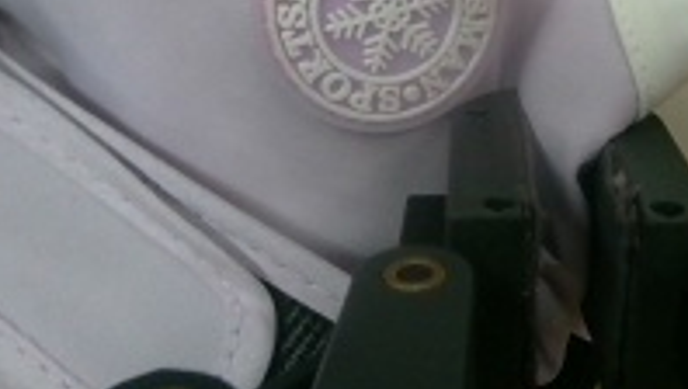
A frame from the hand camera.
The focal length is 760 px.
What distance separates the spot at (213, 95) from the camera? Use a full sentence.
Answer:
The spot at (213, 95) has a depth from the camera of 4.0 inches.
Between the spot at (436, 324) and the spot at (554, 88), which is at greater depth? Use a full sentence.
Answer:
Of the two, the spot at (436, 324) and the spot at (554, 88), the farther is the spot at (554, 88).
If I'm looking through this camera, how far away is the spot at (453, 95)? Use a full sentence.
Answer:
From where the picture was taken, the spot at (453, 95) is about 3.9 inches away.
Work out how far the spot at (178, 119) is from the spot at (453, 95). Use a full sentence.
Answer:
The distance from the spot at (178, 119) to the spot at (453, 95) is 1.4 inches.
